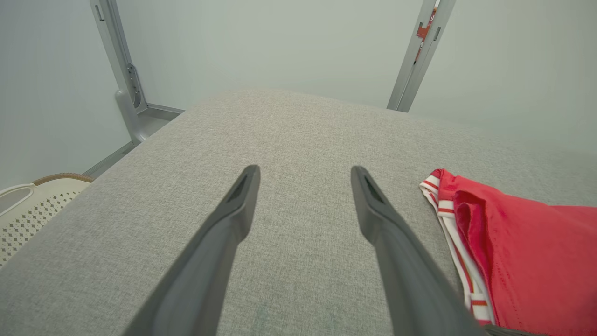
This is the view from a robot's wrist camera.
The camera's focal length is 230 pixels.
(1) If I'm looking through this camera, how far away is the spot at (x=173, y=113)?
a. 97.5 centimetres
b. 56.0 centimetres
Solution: a. 97.5 centimetres
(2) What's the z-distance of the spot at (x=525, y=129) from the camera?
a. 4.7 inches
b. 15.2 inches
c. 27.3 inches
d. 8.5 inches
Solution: c. 27.3 inches
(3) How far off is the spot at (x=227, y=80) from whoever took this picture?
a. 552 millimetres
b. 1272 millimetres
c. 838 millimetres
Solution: c. 838 millimetres
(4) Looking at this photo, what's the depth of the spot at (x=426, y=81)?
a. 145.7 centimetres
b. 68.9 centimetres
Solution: b. 68.9 centimetres
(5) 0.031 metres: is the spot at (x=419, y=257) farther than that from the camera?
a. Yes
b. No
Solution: a. Yes
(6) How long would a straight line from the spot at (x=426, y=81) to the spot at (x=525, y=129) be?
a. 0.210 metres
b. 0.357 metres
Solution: b. 0.357 metres
